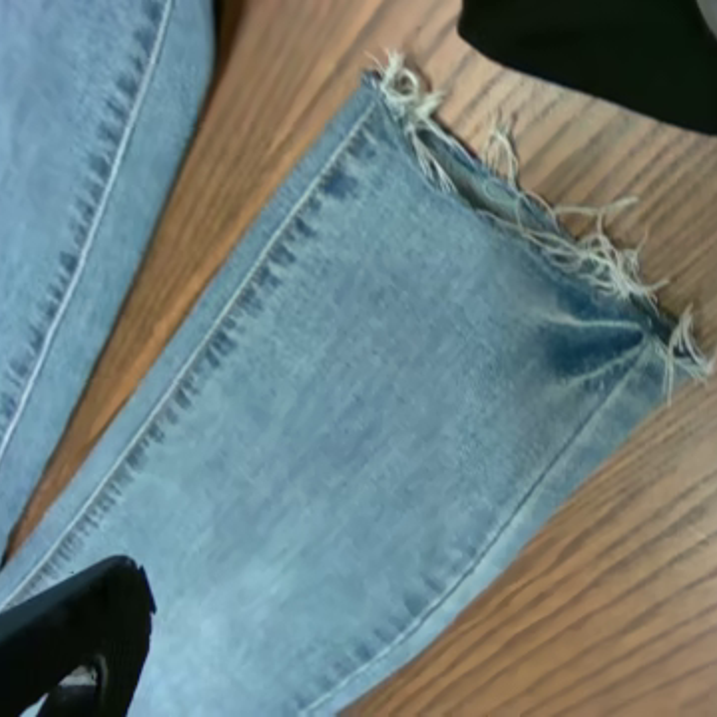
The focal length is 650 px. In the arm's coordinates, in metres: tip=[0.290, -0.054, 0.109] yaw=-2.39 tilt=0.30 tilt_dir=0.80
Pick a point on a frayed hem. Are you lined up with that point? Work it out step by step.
Frayed hem: at (592, 255)
Going straight down, the gripper lands at: (568, 310)
Gap right in the image ≈ 0.006 m
Gap up in the image ≈ 0.018 m
Image right, in the arm's axes = (cos(yaw), sin(yaw)) = (cos(-2.39), sin(-2.39)) = (-0.731, -0.683)
Image up, in the arm's axes = (-sin(yaw), cos(yaw)) = (0.683, -0.731)
Move = gap right · image right + gap up · image up = 0.006 · (-0.731, -0.683) + 0.018 · (0.683, -0.731) = (0.008, -0.017) m
Target = tip + move = (0.290, -0.054) + (0.008, -0.017) = (0.298, -0.071) m
Length of the move = √(0.008² + (-0.017)²) = 0.019 m
Lined up (within 0.02 m)? 0.019 < 0.02, so yes
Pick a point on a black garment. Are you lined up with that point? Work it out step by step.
Black garment: at (618, 58)
Going straight down, the gripper lands at: (568, 310)
Gap right in the image ≈ 0.008 m
Gap up in the image ≈ 0.070 m
Image right, in the arm's axes = (cos(yaw), sin(yaw)) = (cos(-2.39), sin(-2.39)) = (-0.731, -0.683)
Image up, in the arm's axes = (-sin(yaw), cos(yaw)) = (0.683, -0.731)
Move = gap right · image right + gap up · image up = 0.008 · (-0.731, -0.683) + 0.070 · (0.683, -0.731) = (0.042, -0.057) m
Target = tip + move = (0.290, -0.054) + (0.042, -0.057) = (0.332, -0.111) m
Length of the move = √(0.042² + (-0.057)²) = 0.071 m
Lined up (within 0.02 m)? 0.071 ≥ 0.02, so no
